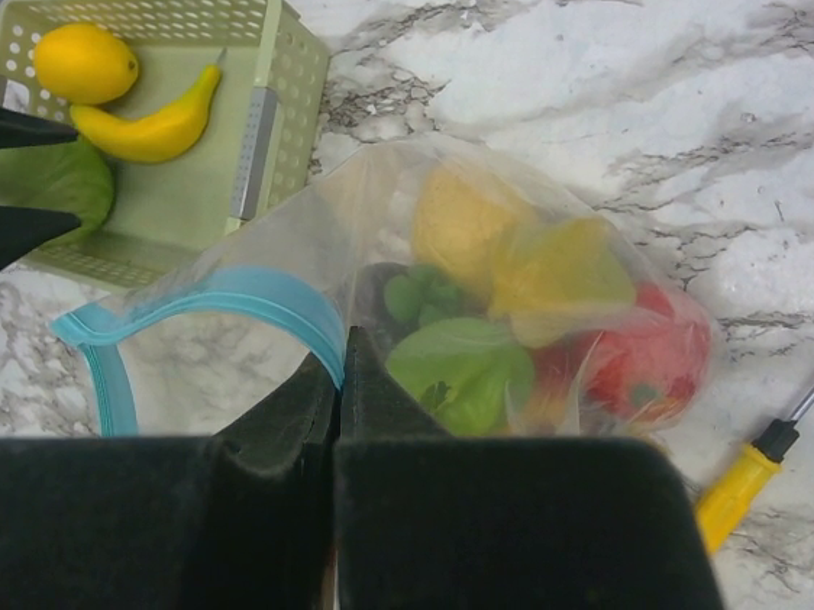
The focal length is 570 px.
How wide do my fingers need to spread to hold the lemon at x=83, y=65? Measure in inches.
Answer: 3.2
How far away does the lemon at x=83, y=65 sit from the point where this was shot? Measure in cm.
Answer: 45.4
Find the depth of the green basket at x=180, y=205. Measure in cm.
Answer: 46.9
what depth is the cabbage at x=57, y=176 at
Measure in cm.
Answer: 44.5
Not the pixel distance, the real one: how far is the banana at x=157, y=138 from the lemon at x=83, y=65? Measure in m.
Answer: 0.090
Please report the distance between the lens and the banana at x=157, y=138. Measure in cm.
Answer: 44.3
